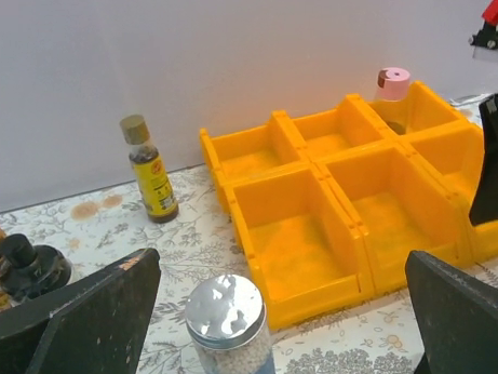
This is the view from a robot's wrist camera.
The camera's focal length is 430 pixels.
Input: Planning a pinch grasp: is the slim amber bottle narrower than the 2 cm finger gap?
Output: No
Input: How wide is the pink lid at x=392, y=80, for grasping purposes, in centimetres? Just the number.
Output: 5
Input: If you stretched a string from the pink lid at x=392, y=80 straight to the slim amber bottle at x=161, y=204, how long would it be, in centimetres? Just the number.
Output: 38
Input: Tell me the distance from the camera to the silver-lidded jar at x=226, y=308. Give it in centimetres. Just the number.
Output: 30
